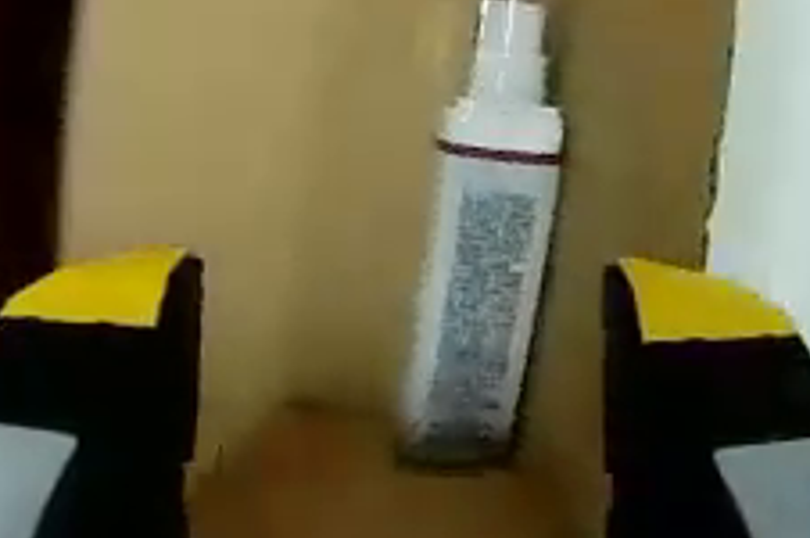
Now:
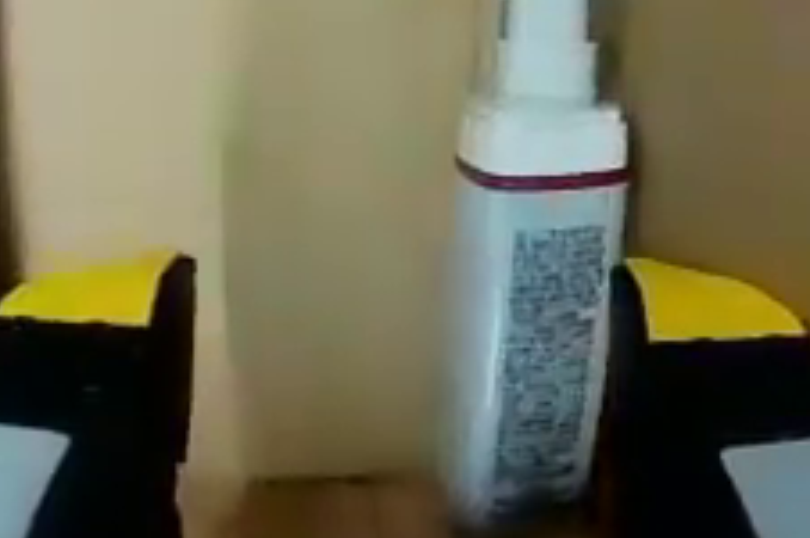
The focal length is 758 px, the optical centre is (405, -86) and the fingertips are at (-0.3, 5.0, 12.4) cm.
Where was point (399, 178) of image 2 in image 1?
[387, 148]
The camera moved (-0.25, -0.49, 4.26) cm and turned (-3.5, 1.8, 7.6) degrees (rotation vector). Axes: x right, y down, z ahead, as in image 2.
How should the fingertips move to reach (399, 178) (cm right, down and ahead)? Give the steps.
In image 1: (387, 148)
Lens distortion: small
Without the rotation = (387, 148) rotated by (3.5, -1.8, -7.6) degrees = (391, 100)
Shift in y = 100 - 178 = -78 px
Pixels from centre = 100 - (-86) = 186 px
Depth = (focal length * move down - pixels from centre * move ahead) / shift = (758 * (-0.49) - 186 * 4.26) / (-78) = (-371.42 - 792.36) / (-78) = -1163.78 / (-78) = 14.9 cm
Right of the camera ~ -0.1 cm
Down from the camera ~ 5.4 cm
From the fingertips = (right, down, depth) - fingertips = (-0.1, 5.4, 14.9) - (-0.3, 5.0, 12.4) = (0.2, 0.4, 2.5) cm
Between the fingers? no
